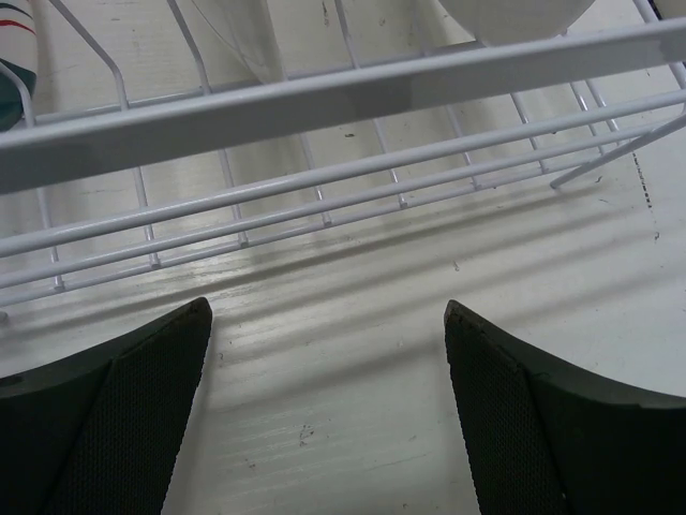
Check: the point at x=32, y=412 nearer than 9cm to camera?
yes

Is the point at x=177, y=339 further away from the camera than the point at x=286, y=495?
no

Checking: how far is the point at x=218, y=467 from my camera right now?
14.3cm

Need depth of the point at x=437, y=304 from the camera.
17.0cm

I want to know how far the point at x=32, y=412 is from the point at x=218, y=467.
9.0cm

